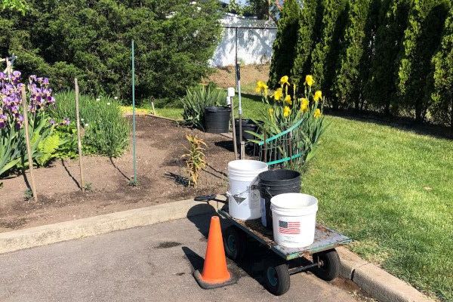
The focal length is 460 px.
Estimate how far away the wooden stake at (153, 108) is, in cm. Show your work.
Endpoints: (151, 100), (154, 115)
Actual size: about 36.9 cm
Size in the image = sqrt((154 - 151)^2 + (115 - 100)^2) = 15 px
Depth = focal length * actual size / size in the image = 460 * 36.9 / 15 = 1131.6 cm
